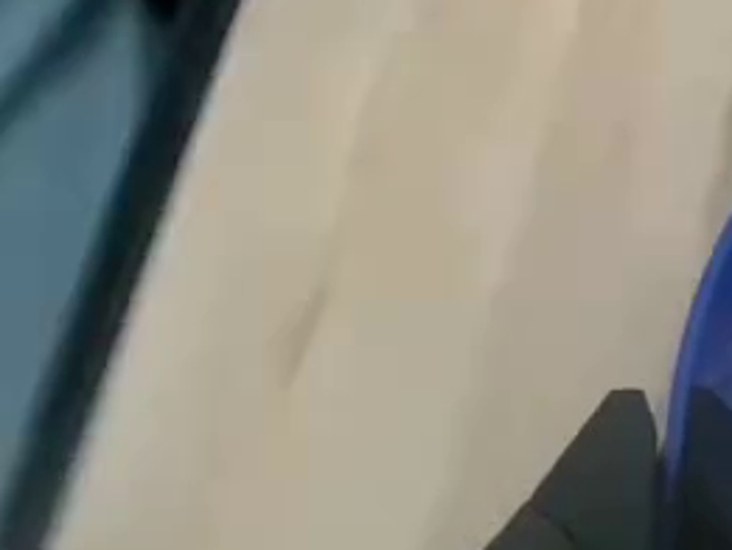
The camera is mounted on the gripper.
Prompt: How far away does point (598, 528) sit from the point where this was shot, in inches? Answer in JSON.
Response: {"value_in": 2.7}

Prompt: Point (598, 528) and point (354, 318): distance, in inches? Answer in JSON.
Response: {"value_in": 6.8}

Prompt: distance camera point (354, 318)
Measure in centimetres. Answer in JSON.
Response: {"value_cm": 24.0}

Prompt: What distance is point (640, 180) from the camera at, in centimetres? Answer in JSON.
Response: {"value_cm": 21.4}

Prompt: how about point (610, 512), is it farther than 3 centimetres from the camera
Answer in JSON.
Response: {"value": true}

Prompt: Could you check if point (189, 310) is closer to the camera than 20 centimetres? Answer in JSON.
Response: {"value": false}

